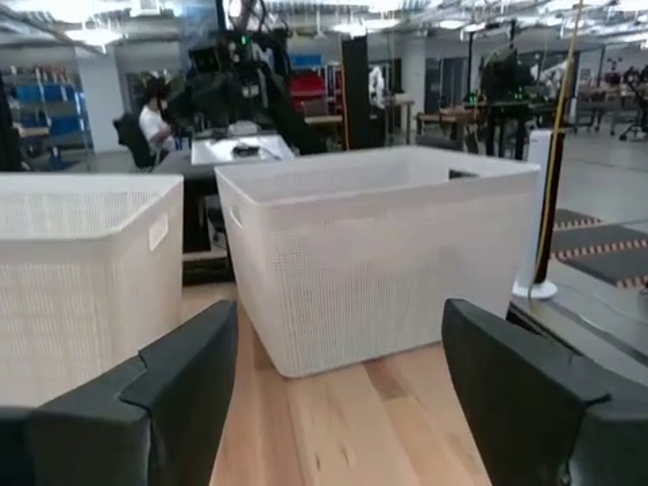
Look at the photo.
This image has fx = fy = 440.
The left/right gap between the gripper fingers and the bins seen at x=380, y=257 measures 0.081 m to the right.
The bins seen at x=380, y=257 lies ahead of the gripper tips, along the gripper axis, by 0.352 m.
